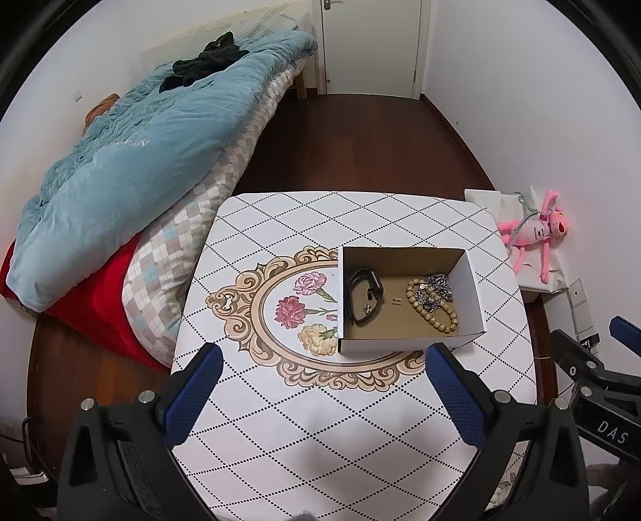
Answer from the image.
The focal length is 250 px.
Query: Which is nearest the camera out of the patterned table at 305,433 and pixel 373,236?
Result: the patterned table at 305,433
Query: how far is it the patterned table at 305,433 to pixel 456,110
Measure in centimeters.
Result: 184.8 centimetres
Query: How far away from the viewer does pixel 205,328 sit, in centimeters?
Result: 32.6 centimetres
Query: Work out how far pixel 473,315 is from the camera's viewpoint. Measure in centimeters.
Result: 26.5 centimetres
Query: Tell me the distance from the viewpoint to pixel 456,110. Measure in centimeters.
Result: 120.8 centimetres
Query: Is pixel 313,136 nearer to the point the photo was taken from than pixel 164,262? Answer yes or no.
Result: no
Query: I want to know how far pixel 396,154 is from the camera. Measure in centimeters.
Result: 123.7 centimetres
